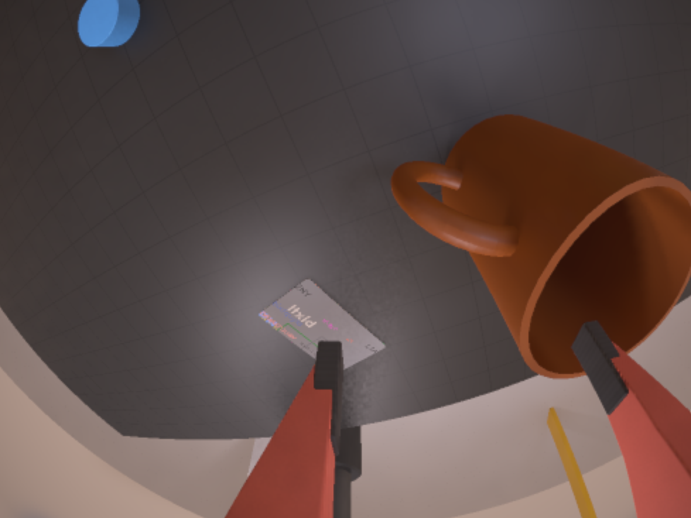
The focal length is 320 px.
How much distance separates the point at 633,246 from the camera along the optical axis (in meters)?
0.106

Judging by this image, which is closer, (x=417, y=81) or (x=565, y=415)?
(x=417, y=81)

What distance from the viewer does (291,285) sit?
0.216 meters

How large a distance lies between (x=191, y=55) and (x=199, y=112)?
0.034 meters

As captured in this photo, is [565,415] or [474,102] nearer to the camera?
[474,102]

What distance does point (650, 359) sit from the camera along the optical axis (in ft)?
4.471

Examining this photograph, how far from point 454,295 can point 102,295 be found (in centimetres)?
29.9

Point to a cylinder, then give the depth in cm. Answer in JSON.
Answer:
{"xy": [108, 19], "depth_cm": 10.5}

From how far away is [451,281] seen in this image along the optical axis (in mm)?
210

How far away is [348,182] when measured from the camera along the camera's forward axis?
0.177m

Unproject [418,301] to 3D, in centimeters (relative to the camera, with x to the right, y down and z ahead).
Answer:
(5.1, 3.0, 22.0)

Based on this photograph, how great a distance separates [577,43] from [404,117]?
0.388 ft

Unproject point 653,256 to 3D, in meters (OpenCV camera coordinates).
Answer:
(0.132, 0.001, 0.093)

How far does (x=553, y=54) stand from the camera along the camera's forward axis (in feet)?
0.418

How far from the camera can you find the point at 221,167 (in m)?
0.174

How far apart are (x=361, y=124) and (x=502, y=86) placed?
0.267 feet

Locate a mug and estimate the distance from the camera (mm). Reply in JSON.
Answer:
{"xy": [544, 219], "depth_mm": 78}

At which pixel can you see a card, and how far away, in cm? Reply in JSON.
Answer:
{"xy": [320, 321], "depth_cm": 23.1}

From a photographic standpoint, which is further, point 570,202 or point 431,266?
point 431,266

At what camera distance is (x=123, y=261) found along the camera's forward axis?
0.701 feet
